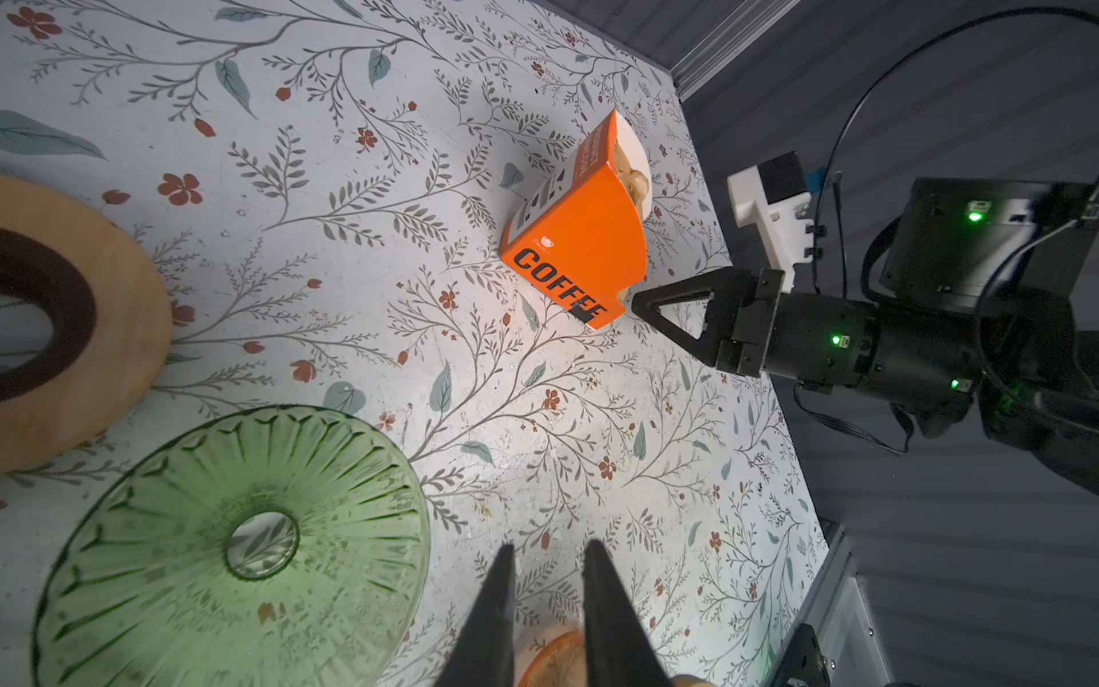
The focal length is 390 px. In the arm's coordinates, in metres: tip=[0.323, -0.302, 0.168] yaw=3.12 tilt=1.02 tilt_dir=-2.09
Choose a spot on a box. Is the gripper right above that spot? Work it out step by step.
Box: pixel (574, 235)
Spot straight below the gripper: (429, 547)
Offset right in the image ≈ 0.086 m
Offset up in the image ≈ 0.176 m
Image right, in the arm's axes = (cos(yaw), sin(yaw)) = (cos(3.12), sin(3.12)) = (-1.000, 0.022)
Image up, in the arm's axes = (-sin(yaw), cos(yaw)) = (-0.022, -1.000)
Move = offset right * image right + offset up * image up = 0.086 * (-1.000, 0.022) + 0.176 * (-0.022, -1.000) = (-0.090, -0.174) m
Target = tip + move = (0.323, -0.302) + (-0.090, -0.174) = (0.233, -0.476) m
Length of the move = sqrt((-0.090)^2 + (-0.174)^2) = 0.196 m
Lined up (within 0.02 m)? 0.196 >= 0.02, so no
